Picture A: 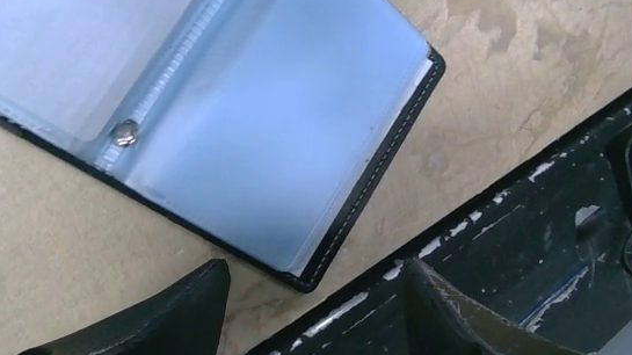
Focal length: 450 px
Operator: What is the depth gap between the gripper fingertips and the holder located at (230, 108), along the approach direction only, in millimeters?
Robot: 31
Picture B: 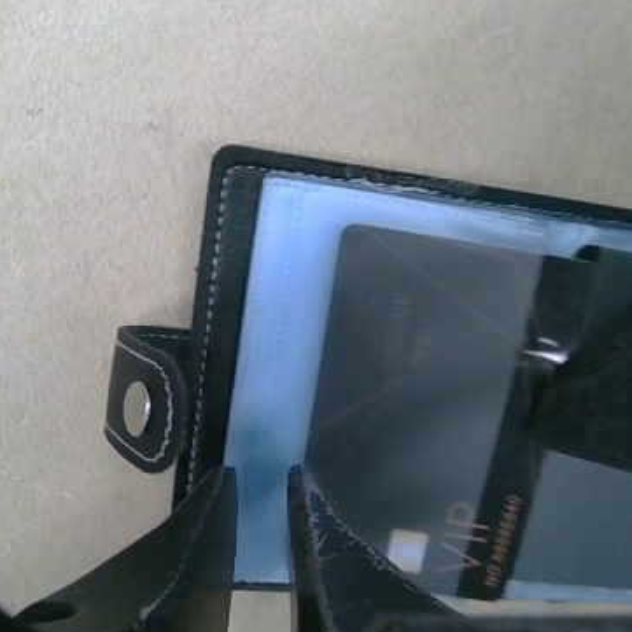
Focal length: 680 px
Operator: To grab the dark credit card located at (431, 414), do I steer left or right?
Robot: right
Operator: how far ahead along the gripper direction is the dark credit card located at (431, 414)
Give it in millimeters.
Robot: 17
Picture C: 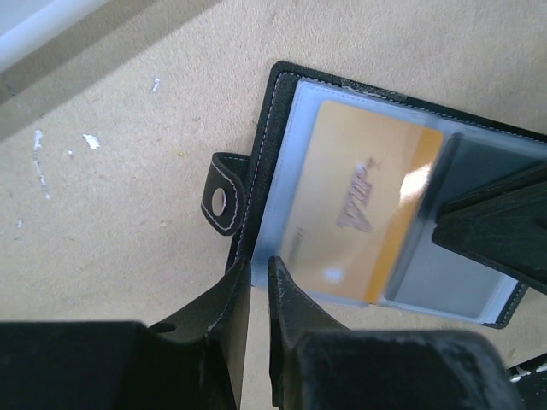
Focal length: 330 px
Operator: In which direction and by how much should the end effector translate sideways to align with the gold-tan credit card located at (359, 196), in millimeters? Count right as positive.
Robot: 44
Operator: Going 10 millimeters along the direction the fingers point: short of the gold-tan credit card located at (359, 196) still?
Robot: Yes
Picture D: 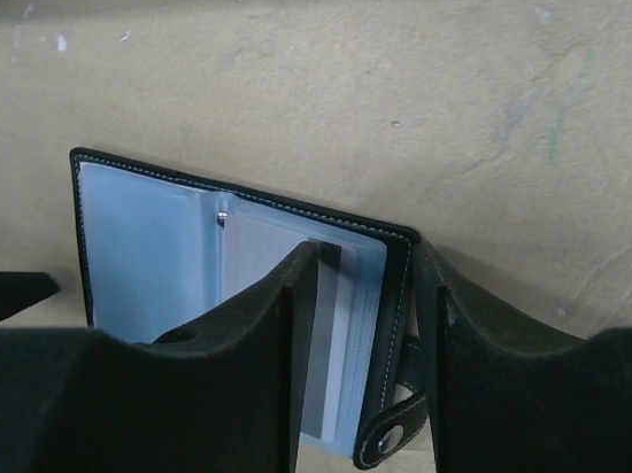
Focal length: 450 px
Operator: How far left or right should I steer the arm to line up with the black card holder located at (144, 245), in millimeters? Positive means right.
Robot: -94
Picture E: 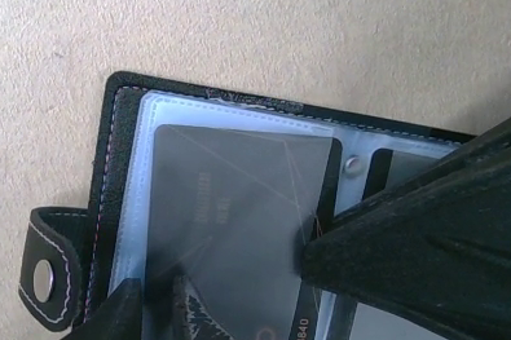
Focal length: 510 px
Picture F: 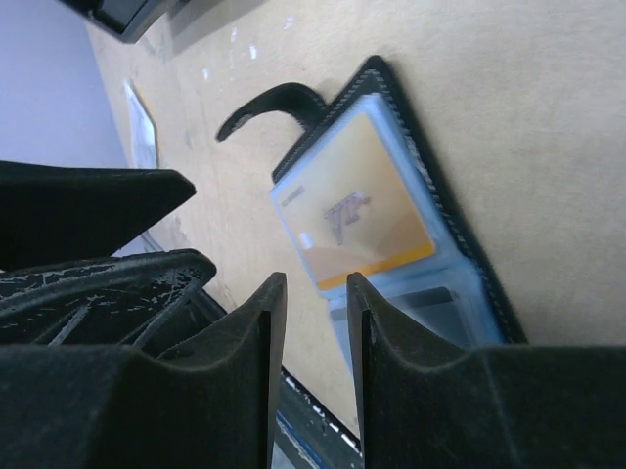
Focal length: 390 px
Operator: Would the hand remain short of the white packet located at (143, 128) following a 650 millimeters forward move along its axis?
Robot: No
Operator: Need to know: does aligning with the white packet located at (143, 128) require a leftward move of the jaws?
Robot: Yes
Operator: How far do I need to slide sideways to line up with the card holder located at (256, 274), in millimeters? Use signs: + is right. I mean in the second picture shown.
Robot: -1
